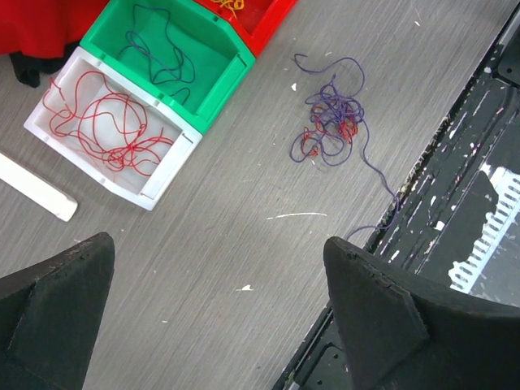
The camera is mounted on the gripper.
Toward the green plastic bin near x=193, y=44, the white plastic bin near x=69, y=132 must move in the image in this vertical direction: up.
To place the red bin near x=255, y=20 at the white plastic bin near x=69, y=132, the robot would have to move it horizontally to the left in the image.
Horizontal side of the green plastic bin near x=193, y=44 where the fingertips appear: right
